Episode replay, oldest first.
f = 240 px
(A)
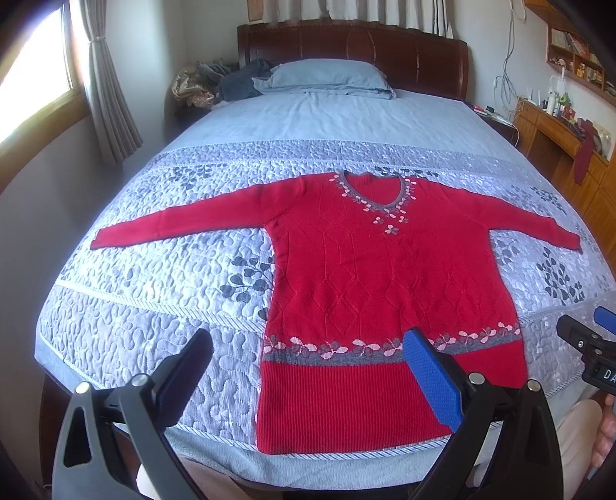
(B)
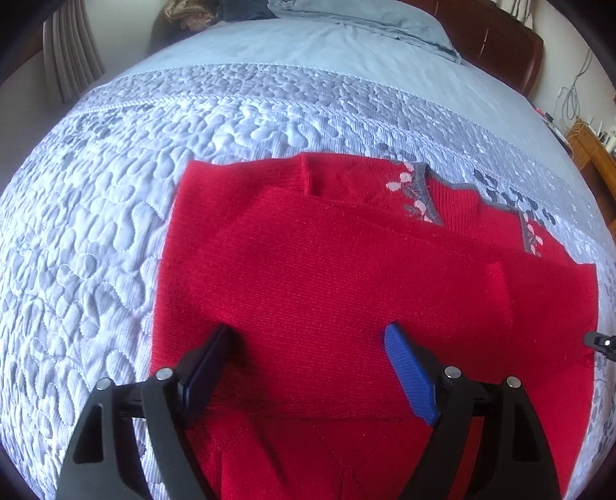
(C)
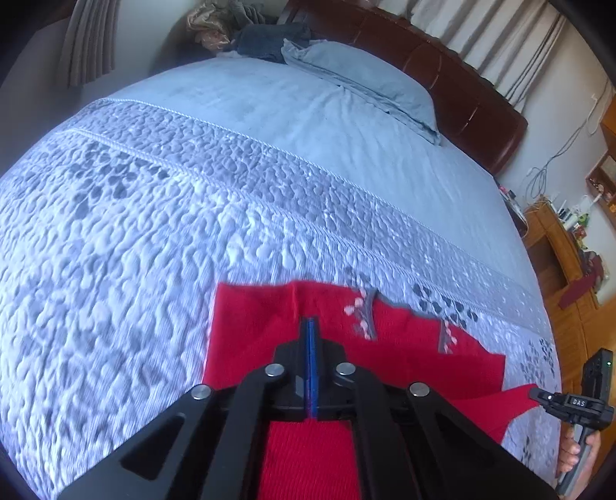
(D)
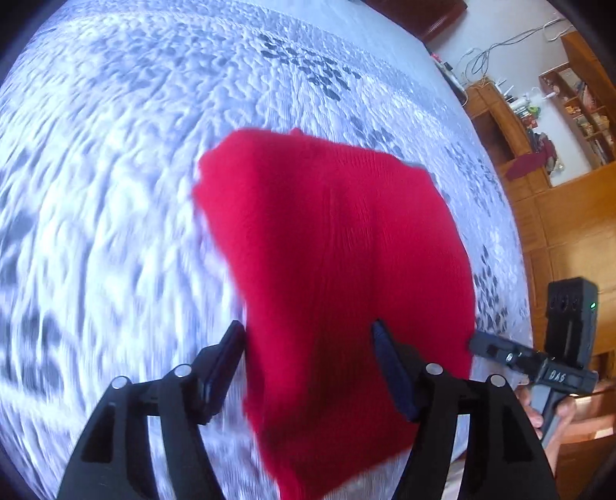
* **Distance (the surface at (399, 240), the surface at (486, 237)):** 32.2 centimetres
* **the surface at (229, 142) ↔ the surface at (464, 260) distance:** 22.5 centimetres
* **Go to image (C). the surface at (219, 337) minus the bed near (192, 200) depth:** -7.8 centimetres
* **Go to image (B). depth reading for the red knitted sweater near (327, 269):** 12.0 centimetres
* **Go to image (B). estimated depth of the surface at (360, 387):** 9.8 centimetres
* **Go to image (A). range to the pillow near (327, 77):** 108.0 centimetres
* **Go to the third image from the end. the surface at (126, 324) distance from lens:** 10.5 centimetres
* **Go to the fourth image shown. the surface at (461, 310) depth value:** 17.4 centimetres
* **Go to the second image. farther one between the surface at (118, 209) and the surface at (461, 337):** the surface at (118, 209)
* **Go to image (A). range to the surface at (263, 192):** 50.5 centimetres
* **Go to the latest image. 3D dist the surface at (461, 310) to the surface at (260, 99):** 28.5 centimetres
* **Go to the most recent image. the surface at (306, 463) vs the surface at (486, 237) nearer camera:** the surface at (306, 463)
